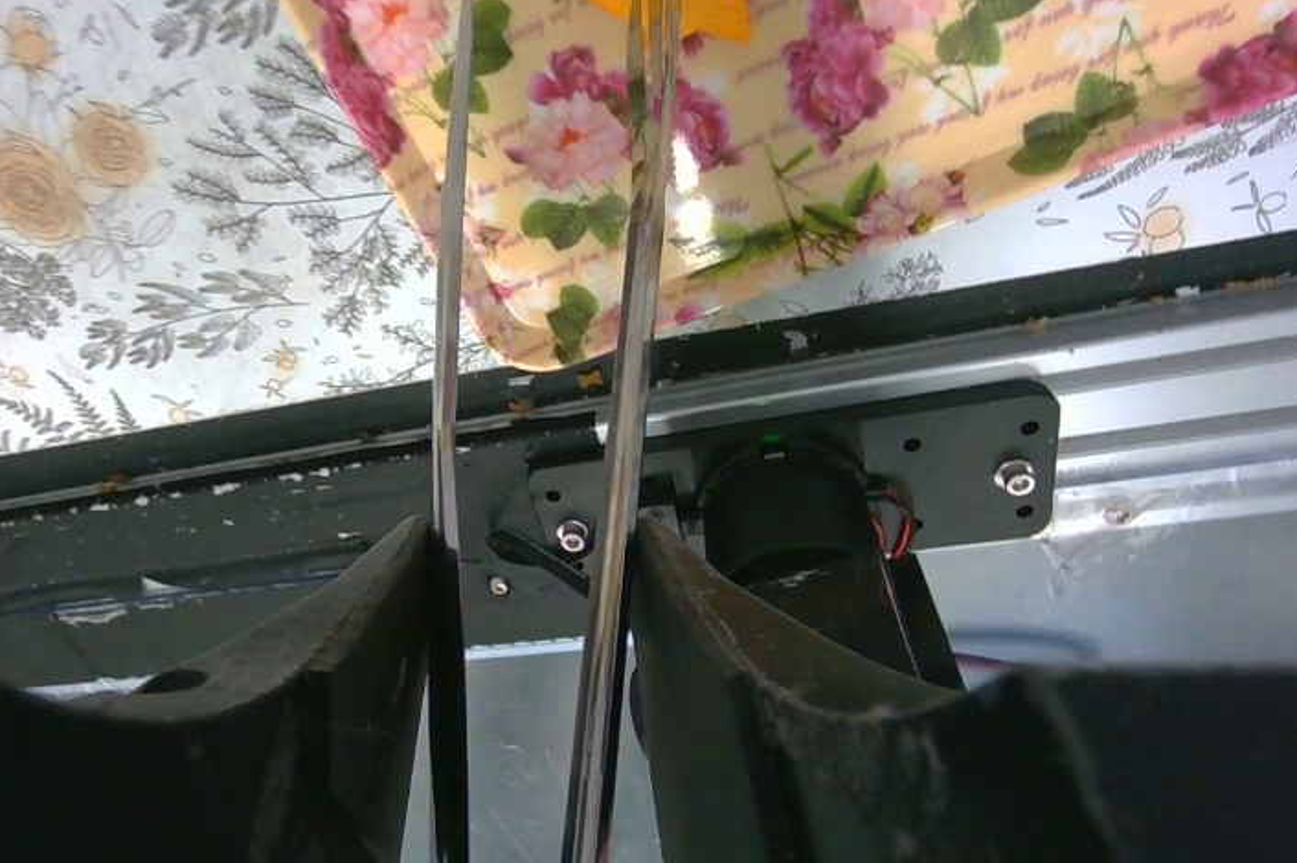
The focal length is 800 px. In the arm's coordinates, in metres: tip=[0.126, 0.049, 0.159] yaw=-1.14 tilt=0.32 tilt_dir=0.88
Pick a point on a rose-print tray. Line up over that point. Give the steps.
Rose-print tray: pixel (915, 100)
Spot straight below the gripper: (599, 238)
Offset right in the image ~ 0.093 m
Offset up in the image ~ 0.047 m
Image right, in the arm's axes = (cos(yaw), sin(yaw)) = (cos(-1.14), sin(-1.14)) = (0.418, -0.909)
Image up, in the arm's axes = (-sin(yaw), cos(yaw)) = (0.909, 0.418)
Move = offset right * image right + offset up * image up = 0.093 * (0.418, -0.909) + 0.047 * (0.909, 0.418) = (0.082, -0.065) m
New position = tip + move = (0.126, 0.049) + (0.082, -0.065) = (0.208, -0.016) m
Length of the move = sqrt(0.082**2 + (-0.065)**2) = 0.105 m
Lined up before moving (within 0.02 m)? 0.105 >= 0.02, so no
